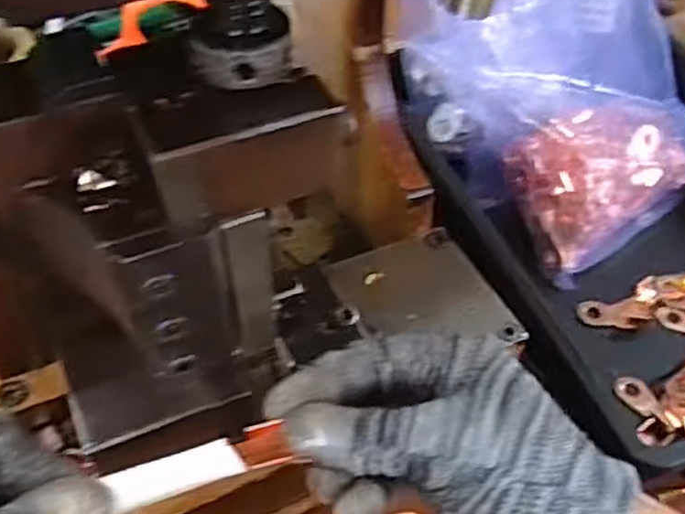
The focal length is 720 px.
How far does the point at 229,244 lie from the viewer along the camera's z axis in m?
0.225

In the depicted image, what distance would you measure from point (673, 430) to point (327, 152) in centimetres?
29.8

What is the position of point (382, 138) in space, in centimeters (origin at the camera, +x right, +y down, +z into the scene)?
(2.3, -6.6, 41.1)

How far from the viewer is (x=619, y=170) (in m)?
0.478

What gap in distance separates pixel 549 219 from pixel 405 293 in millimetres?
151

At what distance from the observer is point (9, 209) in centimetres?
22.1

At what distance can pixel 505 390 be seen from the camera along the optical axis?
0.251 meters

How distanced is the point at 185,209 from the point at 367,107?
0.725 feet

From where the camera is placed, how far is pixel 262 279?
9.57 inches

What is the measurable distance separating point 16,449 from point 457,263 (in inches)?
9.44

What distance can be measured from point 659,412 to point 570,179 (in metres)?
0.157

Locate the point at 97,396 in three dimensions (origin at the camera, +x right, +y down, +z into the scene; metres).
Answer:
(-0.097, 0.056, 0.286)

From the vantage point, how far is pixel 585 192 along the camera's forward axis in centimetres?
46.6

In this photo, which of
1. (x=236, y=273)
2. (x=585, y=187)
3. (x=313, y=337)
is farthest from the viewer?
(x=585, y=187)

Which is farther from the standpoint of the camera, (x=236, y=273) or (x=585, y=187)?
(x=585, y=187)

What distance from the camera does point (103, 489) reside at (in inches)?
9.22

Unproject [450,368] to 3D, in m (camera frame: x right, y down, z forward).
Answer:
(0.040, 0.041, 0.265)

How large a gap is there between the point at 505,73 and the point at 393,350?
1.023 ft

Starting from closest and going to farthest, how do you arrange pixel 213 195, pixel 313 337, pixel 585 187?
pixel 213 195 < pixel 313 337 < pixel 585 187

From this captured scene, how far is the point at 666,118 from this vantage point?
19.93 inches

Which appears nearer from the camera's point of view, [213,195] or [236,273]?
[213,195]

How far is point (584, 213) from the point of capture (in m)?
0.469

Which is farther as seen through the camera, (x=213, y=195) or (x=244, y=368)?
(x=244, y=368)
